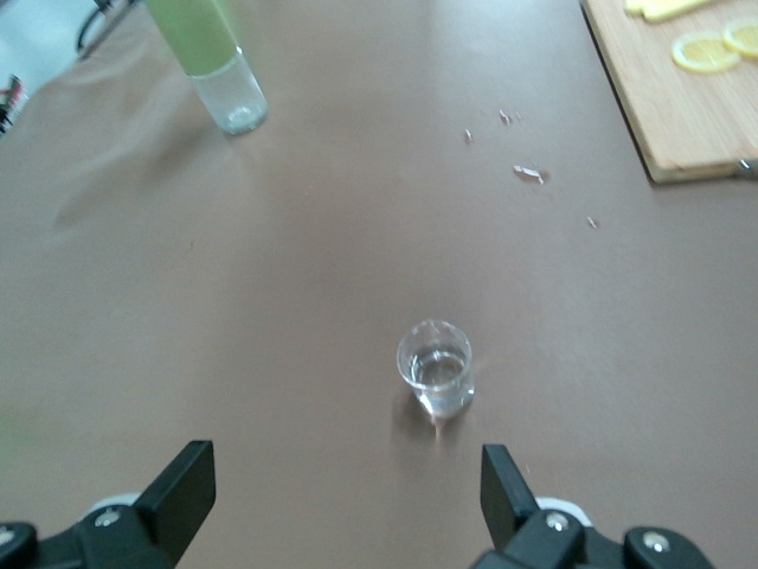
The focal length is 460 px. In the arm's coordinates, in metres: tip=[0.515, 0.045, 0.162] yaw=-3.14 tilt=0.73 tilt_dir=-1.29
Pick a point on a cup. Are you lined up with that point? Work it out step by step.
Cup: at (435, 350)
Spot straight below the gripper: (426, 510)
Offset right in the image ≈ 0.014 m
Offset up in the image ≈ 0.113 m
Image right, in the arm's axes = (cos(yaw), sin(yaw)) = (cos(-3.14), sin(-3.14)) = (-1.000, -0.002)
Image up, in the arm's axes = (-sin(yaw), cos(yaw)) = (0.002, -1.000)
Move = offset right · image right + offset up · image up = 0.014 · (-1.000, -0.002) + 0.113 · (0.002, -1.000) = (-0.014, -0.113) m
Target = tip + move = (0.515, 0.045) + (-0.014, -0.113) = (0.501, -0.068) m
Distance to move = √((-0.014)² + (-0.113)²) = 0.114 m
Lined up (within 0.02 m)? 0.114 ≥ 0.02, so no
